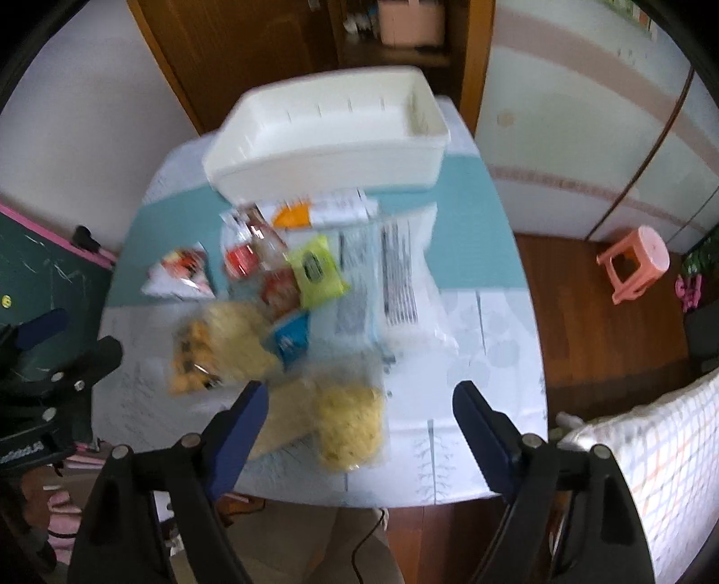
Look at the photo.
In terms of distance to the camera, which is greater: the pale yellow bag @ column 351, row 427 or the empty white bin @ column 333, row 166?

The more distant is the empty white bin.

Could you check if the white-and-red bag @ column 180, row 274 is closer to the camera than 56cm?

yes

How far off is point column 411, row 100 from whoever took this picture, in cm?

Somewhere near 38.2cm.

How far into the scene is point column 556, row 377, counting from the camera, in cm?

82.5cm, roughly.

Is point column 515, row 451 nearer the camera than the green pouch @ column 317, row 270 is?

yes

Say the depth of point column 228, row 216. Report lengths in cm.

Looks like 34.1cm.

